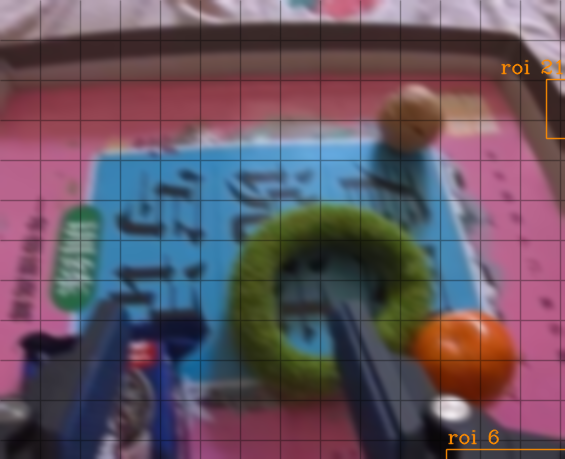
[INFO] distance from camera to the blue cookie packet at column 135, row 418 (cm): 14.2
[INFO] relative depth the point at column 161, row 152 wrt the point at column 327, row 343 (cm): 4.4
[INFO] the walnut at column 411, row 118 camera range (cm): 22.3
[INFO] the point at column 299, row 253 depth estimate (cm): 18.9
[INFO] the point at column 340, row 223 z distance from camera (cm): 19.2
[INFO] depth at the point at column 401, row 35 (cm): 25.6
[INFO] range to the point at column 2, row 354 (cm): 17.1
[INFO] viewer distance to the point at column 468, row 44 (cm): 26.1
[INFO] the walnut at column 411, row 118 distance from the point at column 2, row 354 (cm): 20.4
